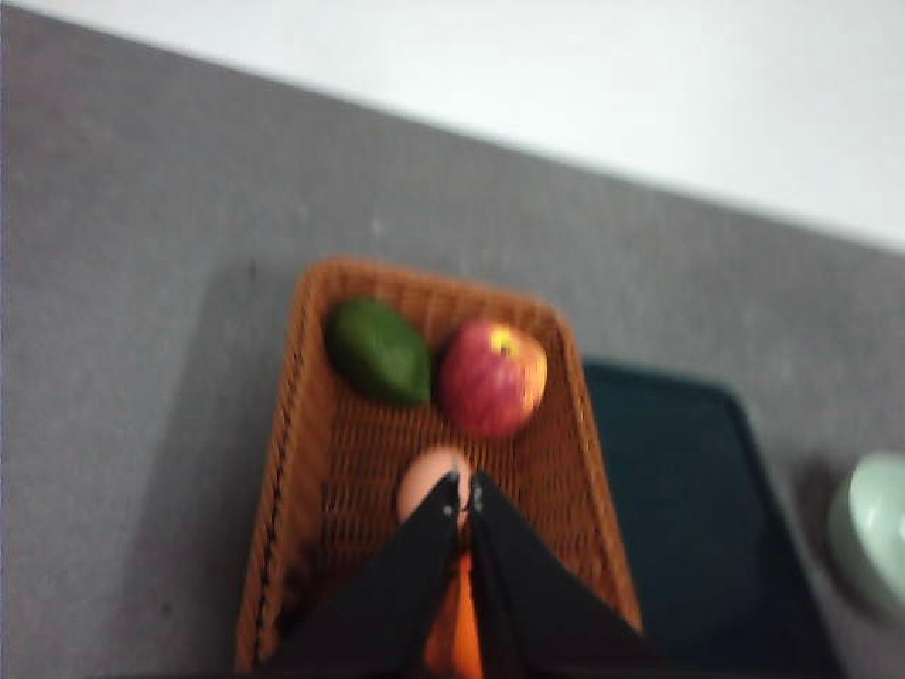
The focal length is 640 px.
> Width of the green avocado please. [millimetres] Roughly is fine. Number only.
65
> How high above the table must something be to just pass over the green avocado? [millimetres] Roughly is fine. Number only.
67
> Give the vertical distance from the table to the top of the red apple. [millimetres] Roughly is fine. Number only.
83
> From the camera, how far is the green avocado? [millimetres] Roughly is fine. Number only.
403
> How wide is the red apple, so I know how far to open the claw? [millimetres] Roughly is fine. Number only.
68
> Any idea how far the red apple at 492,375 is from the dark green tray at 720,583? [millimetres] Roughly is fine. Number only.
223
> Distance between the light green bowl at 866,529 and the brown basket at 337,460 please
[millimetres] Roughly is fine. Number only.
435
